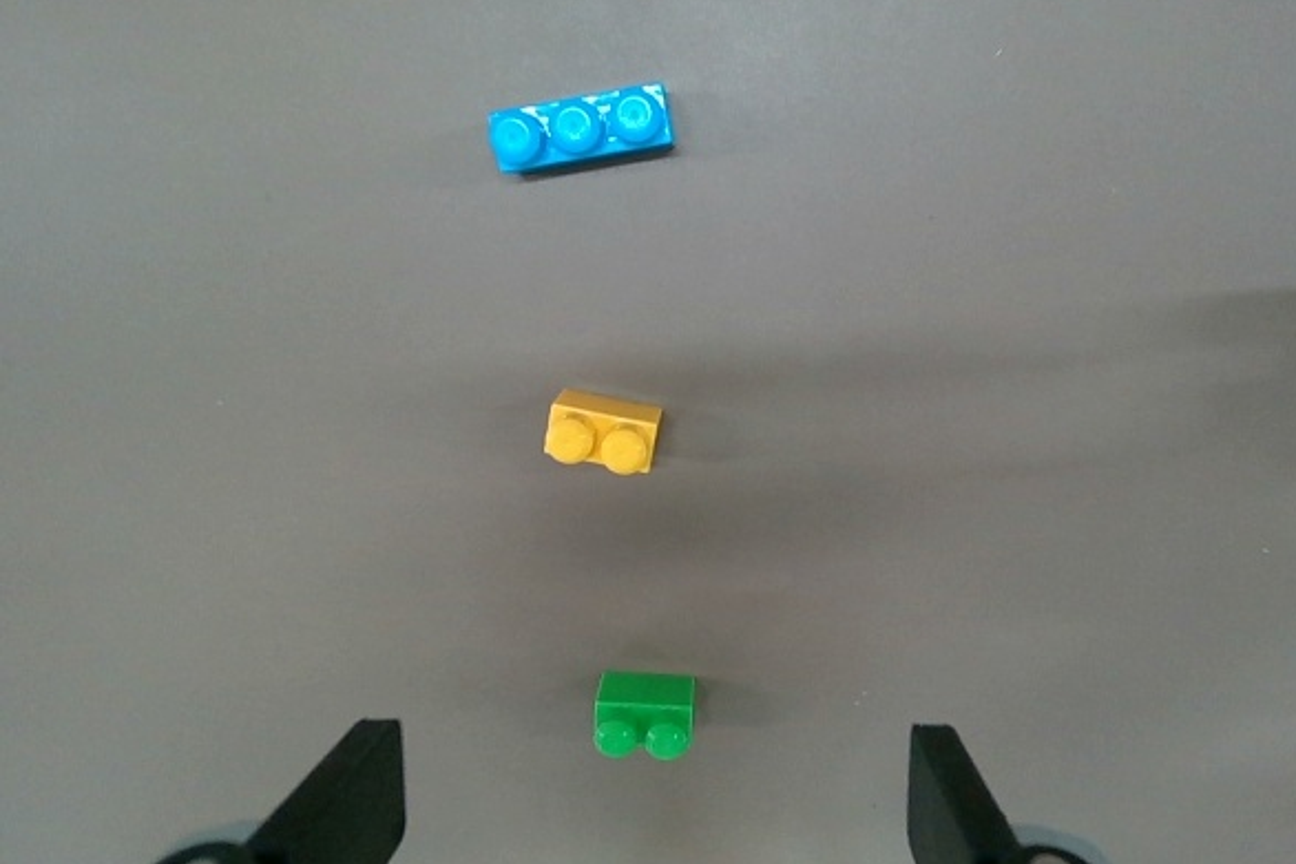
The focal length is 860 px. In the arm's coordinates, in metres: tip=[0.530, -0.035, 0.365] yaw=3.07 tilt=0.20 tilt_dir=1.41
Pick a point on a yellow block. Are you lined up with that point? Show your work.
Yellow block: pixel (591, 429)
Going straight down, the gripper lands at: (707, 345)
Gap right in the image ≈ -0.066 m
Gap up in the image ≈ -0.039 m
Image right, in the arm's axes = (cos(yaw), sin(yaw)) = (cos(3.07), sin(3.07)) = (-0.997, 0.072)
Image up, in the arm's axes = (-sin(yaw), cos(yaw)) = (-0.072, -0.997)
Move = gap right × image right + gap up × image up = -0.066 × (-0.997, 0.072) + (-0.039) × (-0.072, -0.997) = (0.069, 0.034) m
Goal = tip + move = (0.530, -0.035) + (0.069, 0.034) = (0.599, -0.001) m
Distance to move = √(0.069² + 0.034²) = 0.077 m
Lined up (within 0.02 m)? 0.077 ≥ 0.02, so no
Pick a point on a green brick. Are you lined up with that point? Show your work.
Green brick: pixel (642, 708)
Going straight down, the gripper lands at: (707, 345)
Gap right in the image ≈ -0.046 m
Gap up in the image ≈ -0.228 m
Image right, in the arm's axes = (cos(yaw), sin(yaw)) = (cos(3.07), sin(3.07)) = (-0.997, 0.072)
Image up, in the arm's axes = (-sin(yaw), cos(yaw)) = (-0.072, -0.997)
Move = gap right × image right + gap up × image up = -0.046 × (-0.997, 0.072) + (-0.228) × (-0.072, -0.997) = (0.062, 0.224) m
Goal = tip + move = (0.530, -0.035) + (0.062, 0.224) = (0.592, 0.189) m
Distance to move = √(0.062² + 0.224²) = 0.232 m
Lined up (within 0.02 m)? 0.232 ≥ 0.02, so no
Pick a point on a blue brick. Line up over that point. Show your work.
Blue brick: pixel (578, 131)
Going straight down, the gripper lands at: (707, 345)
Gap right in the image ≈ -0.063 m
Gap up in the image ≈ 0.124 m
Image right, in the arm's axes = (cos(yaw), sin(yaw)) = (cos(3.07), sin(3.07)) = (-0.997, 0.072)
Image up, in the arm's axes = (-sin(yaw), cos(yaw)) = (-0.072, -0.997)
Move = gap right × image right + gap up × image up = -0.063 × (-0.997, 0.072) + 0.124 × (-0.072, -0.997) = (0.054, -0.128) m
Goal = tip + move = (0.530, -0.035) + (0.054, -0.128) = (0.584, -0.163) m
Distance to move = √(0.054² + (-0.128)²) = 0.139 m
Already lined up (within 0.02 m)? 0.139 ≥ 0.02, so no
